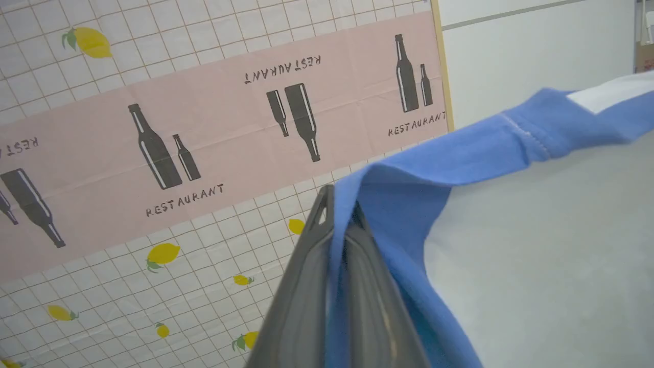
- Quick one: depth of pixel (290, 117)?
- 58.3 centimetres
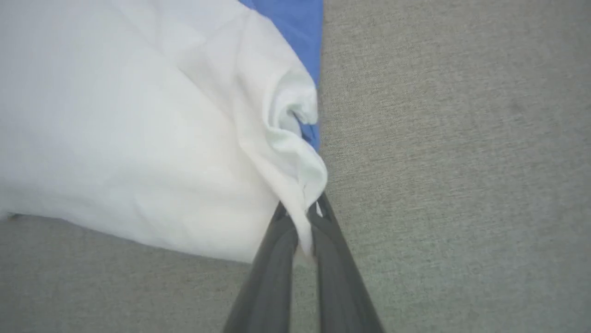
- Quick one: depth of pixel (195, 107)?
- 12.4 centimetres
